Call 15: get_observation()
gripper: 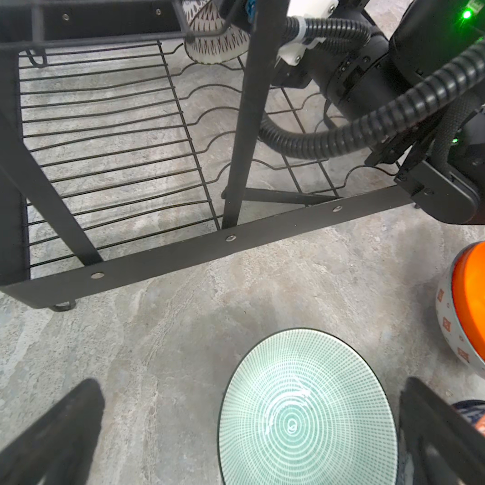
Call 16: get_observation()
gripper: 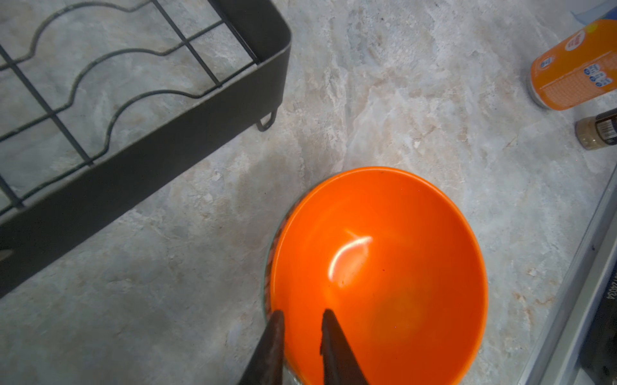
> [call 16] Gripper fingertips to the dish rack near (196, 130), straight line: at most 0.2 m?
yep
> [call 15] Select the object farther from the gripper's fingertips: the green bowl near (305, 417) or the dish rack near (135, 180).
the dish rack
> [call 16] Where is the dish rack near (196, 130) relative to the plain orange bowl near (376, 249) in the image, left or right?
left
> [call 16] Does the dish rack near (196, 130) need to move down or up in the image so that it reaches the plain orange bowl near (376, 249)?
down
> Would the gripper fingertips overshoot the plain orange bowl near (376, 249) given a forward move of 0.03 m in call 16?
nope
